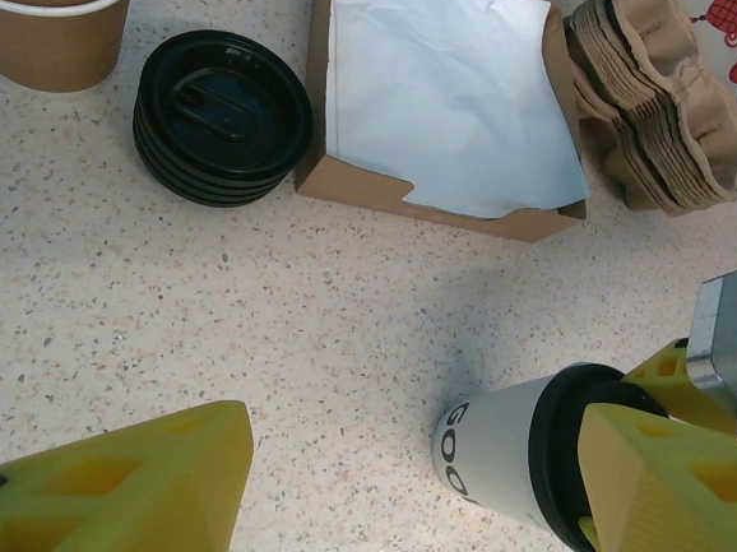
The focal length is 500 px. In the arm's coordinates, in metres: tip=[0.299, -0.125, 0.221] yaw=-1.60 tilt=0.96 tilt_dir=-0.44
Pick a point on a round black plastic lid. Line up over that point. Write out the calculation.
Round black plastic lid: pixel (222, 100)
Where the gripper would land: (222, 433)
Offset right in the picture ≈ -0.032 m
Offset up in the picture ≈ 0.172 m
Picture right, in the arm's axes = (cos(yaw), sin(yaw)) = (cos(-1.60), sin(-1.60)) = (-0.029, -1.000)
Picture up, in the arm's axes = (-sin(yaw), cos(yaw)) = (1.000, -0.029)
Move = offset right * picture right + offset up * picture up = -0.032 * (-0.029, -1.000) + 0.172 * (1.000, -0.029) = (0.173, 0.027) m
New position = tip + move = (0.299, -0.125) + (0.173, 0.027) = (0.472, -0.098) m
Length of the move = sqrt(0.173^2 + 0.027^2) = 0.175 m
Lined up to begin with (within 0.02 m)? 0.175 >= 0.02, so no
